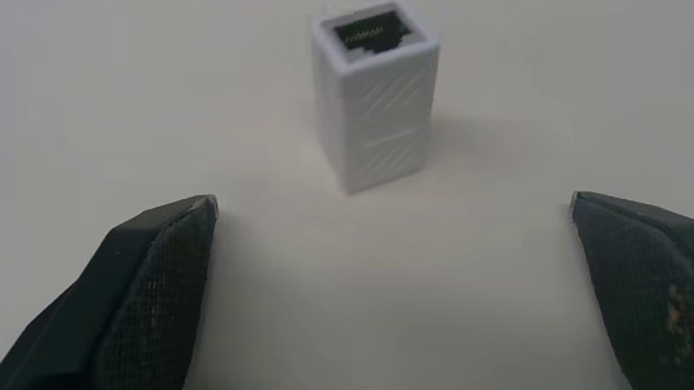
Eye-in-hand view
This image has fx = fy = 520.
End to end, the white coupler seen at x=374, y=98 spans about 3.7cm.
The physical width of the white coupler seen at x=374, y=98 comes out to 2.4cm.
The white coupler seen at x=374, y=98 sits 9.6cm from the camera.
